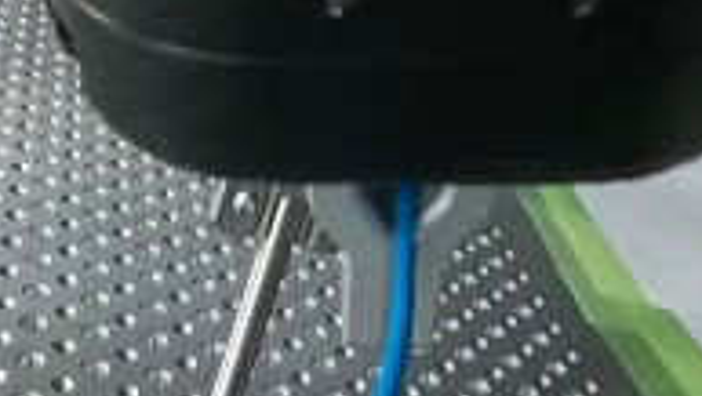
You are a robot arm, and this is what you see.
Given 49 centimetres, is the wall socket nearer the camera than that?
I can't spot any wall socket.
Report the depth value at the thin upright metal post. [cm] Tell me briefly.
25.1 centimetres, roughly.
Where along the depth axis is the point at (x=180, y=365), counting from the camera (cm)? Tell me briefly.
36.2 centimetres.
